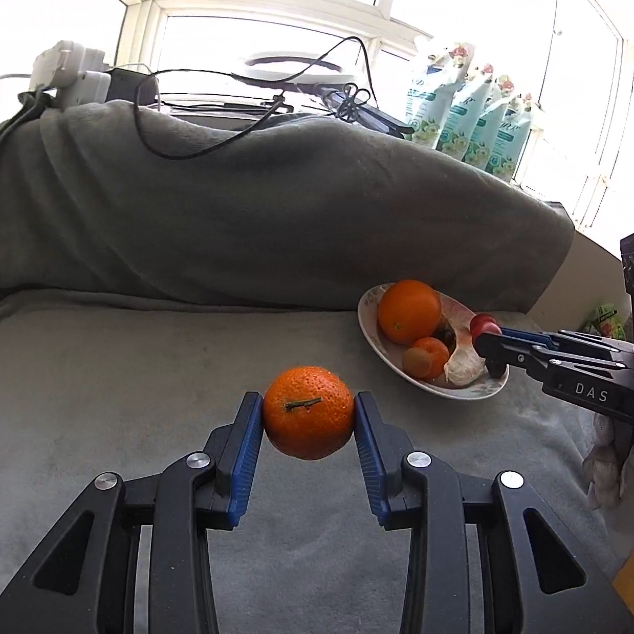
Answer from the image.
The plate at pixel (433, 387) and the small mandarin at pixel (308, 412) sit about 19 centimetres from each other.
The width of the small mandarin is 3 centimetres.
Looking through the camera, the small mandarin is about 10 centimetres away.
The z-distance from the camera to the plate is 26 centimetres.
